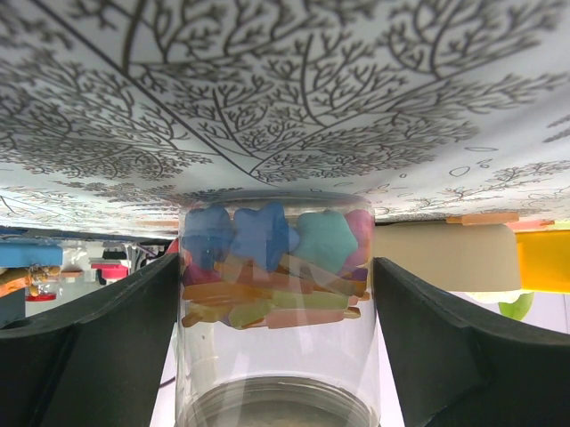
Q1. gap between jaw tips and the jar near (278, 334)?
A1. 1.7 in

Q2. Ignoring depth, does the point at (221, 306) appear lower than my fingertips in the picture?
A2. yes

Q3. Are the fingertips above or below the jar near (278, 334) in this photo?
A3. above

